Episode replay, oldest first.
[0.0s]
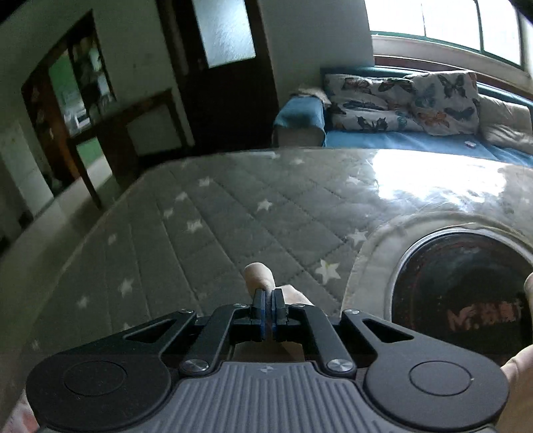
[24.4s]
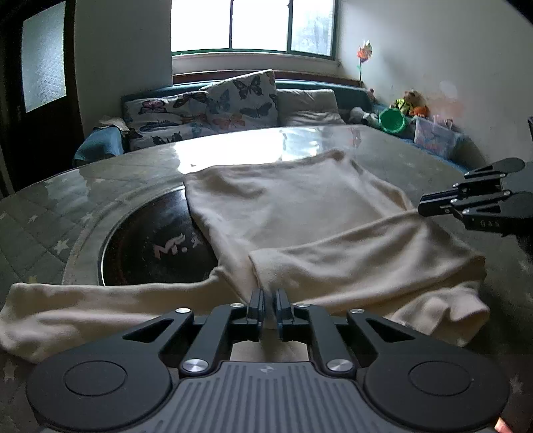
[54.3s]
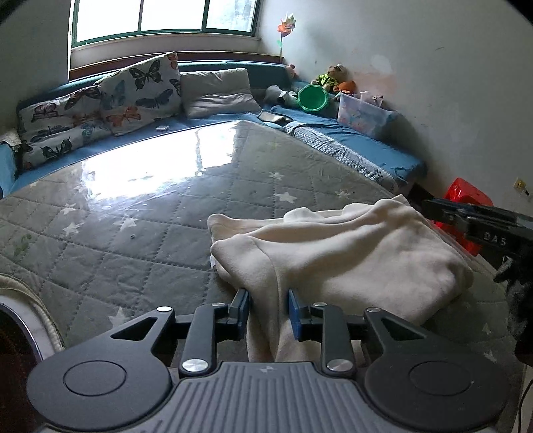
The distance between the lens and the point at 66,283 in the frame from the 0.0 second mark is twenty-nine centimetres.
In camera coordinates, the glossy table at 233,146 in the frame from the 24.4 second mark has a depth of forty-six centimetres.
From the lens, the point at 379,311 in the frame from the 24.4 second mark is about seventeen centimetres away.
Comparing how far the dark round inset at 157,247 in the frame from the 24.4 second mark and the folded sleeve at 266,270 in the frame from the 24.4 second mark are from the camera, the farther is the dark round inset.
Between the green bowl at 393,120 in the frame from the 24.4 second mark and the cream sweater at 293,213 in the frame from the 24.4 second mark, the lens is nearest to the cream sweater.
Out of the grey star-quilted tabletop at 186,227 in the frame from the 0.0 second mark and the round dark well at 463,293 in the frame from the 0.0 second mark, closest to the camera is the round dark well.
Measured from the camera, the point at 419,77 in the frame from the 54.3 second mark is one hundred thirty centimetres away.
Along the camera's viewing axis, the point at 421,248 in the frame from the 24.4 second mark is twenty-two centimetres out.
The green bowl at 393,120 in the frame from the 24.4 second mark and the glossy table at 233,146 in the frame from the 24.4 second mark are one hundred ninety-nine centimetres apart.
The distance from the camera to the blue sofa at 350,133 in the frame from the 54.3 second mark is one hundred fifty-five centimetres.
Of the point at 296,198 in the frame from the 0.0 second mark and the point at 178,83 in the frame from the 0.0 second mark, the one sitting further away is the point at 178,83 in the frame from the 0.0 second mark.
